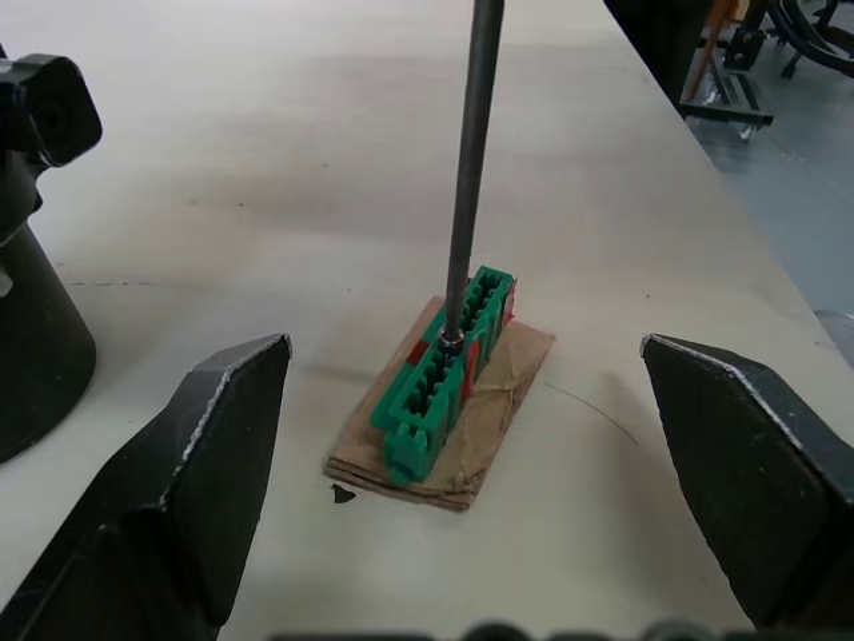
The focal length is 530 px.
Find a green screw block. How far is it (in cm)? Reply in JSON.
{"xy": [416, 413], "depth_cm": 9.1}
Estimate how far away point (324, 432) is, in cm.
10.5
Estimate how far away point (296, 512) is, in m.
0.093
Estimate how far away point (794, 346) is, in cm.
12.4
